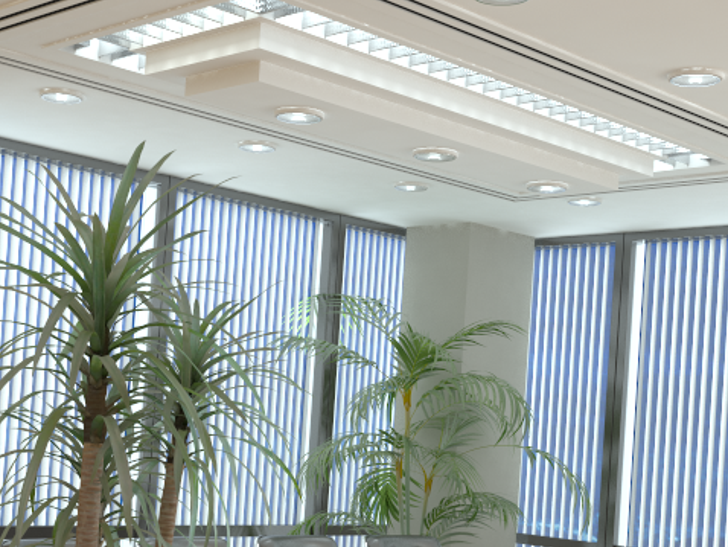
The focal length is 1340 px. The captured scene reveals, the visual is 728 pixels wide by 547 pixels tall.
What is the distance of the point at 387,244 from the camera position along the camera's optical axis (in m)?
10.4

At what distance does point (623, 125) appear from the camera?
22.1ft

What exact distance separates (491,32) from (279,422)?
469 cm

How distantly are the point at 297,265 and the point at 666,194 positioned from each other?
2610 mm

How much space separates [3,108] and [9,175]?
0.95 metres

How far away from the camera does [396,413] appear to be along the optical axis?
10145 millimetres

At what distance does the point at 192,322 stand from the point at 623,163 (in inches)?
187

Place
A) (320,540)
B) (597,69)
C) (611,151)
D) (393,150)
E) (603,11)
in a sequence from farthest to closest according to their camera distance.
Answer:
(320,540)
(611,151)
(393,150)
(597,69)
(603,11)

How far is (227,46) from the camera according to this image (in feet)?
17.9

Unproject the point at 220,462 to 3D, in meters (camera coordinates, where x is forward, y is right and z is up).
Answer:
(9.06, -0.98, -1.29)

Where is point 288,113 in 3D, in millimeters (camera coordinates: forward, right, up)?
(5928, -333, 690)

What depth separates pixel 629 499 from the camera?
9.88 m

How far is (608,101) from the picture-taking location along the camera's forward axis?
6341mm

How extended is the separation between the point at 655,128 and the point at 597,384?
3.68 meters

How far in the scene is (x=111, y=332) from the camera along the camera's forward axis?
2.82m

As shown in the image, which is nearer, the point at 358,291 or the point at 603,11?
the point at 603,11

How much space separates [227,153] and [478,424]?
3184mm

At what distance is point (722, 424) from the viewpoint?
9.46 metres

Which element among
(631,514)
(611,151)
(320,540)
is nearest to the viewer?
(611,151)

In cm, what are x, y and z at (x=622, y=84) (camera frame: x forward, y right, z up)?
(602, 109, 80)

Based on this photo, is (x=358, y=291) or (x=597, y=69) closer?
(x=597, y=69)

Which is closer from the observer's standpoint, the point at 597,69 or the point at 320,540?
the point at 597,69

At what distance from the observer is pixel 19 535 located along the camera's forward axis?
2488 millimetres
